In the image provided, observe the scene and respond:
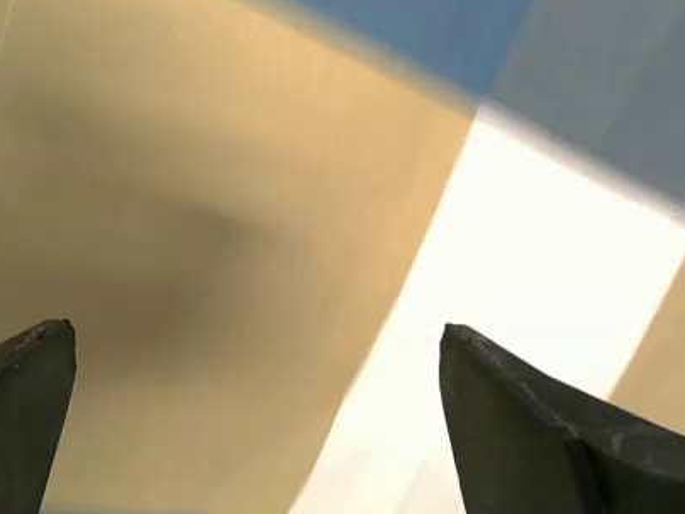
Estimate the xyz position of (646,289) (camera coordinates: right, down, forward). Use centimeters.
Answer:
(14.3, 1.5, 32.7)

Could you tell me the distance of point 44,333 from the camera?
0.128 m

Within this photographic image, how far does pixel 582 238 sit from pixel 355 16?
14.5 cm

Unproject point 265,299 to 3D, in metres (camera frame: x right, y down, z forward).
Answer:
(-0.029, 0.016, 0.244)

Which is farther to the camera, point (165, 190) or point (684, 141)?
point (684, 141)

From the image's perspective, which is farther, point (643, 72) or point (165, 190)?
point (643, 72)

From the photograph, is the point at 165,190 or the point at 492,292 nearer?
the point at 165,190

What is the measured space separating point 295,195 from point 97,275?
2.85 inches

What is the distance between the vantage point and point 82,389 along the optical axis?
0.229 m

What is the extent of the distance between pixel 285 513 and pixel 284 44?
0.661 ft

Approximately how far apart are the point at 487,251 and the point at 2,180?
183 mm

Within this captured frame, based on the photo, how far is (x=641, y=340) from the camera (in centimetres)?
34.2

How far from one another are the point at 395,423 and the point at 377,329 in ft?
0.174

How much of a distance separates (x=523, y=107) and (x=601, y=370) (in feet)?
0.499

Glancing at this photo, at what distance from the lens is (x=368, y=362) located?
277 millimetres

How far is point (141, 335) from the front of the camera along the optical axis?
23.0 cm

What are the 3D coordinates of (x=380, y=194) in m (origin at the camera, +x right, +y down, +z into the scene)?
(0.013, -0.023, 0.245)

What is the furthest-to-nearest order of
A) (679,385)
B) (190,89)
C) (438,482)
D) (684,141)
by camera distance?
(679,385), (438,482), (684,141), (190,89)

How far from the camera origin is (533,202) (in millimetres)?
276

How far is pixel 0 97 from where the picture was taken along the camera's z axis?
18.1 centimetres

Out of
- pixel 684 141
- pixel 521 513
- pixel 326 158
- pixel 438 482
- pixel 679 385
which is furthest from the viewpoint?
pixel 679 385

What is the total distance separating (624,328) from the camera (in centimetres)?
33.3

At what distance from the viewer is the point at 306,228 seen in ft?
0.781
